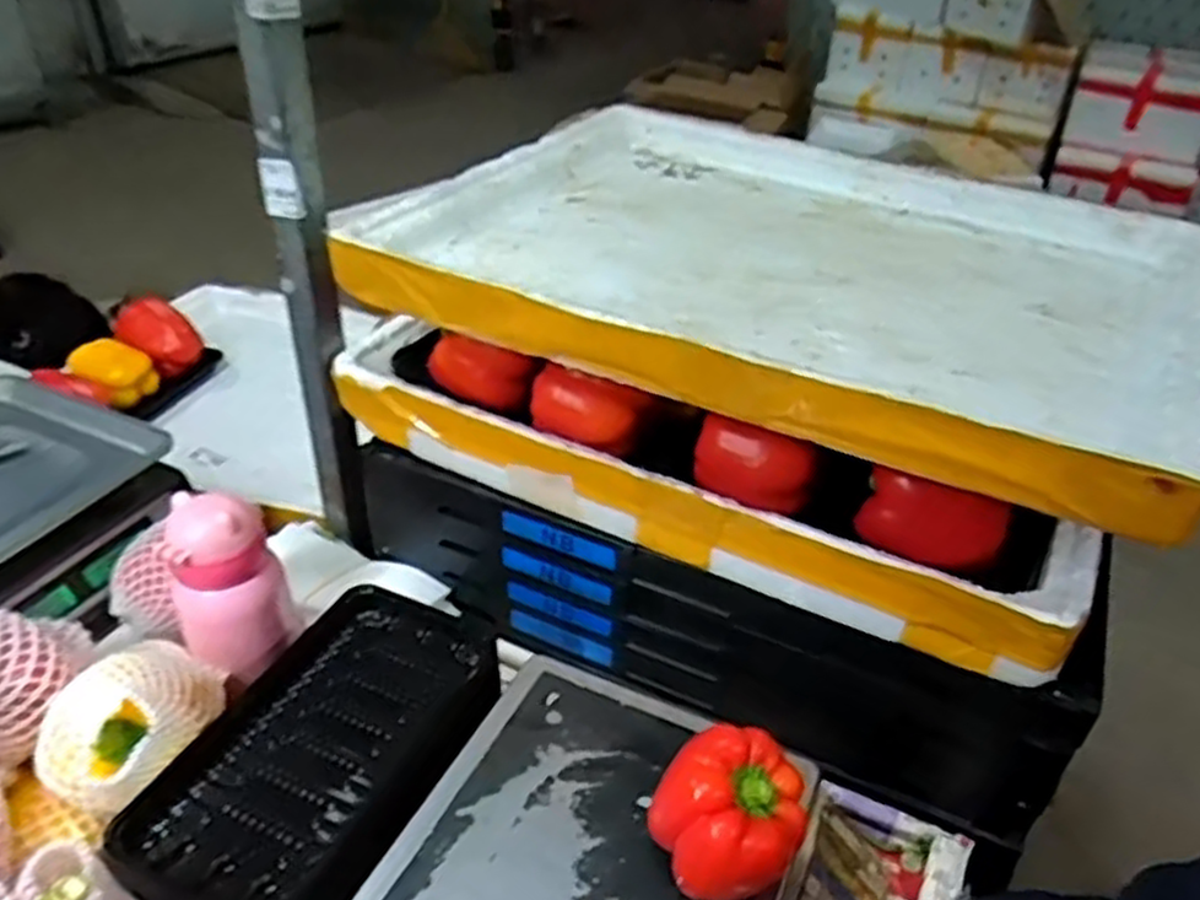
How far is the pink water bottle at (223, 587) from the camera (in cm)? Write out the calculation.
Edge pixels: (186, 491), (247, 684)
True size: about 15.0 cm
Size in pixels = sqrt((247 - 186)^2 + (684 - 491)^2) = 202 px
Focal length: about 880 px
Depth = focal length * true size / size in pixels = 880 * 15.0 / 202 = 65.3 cm
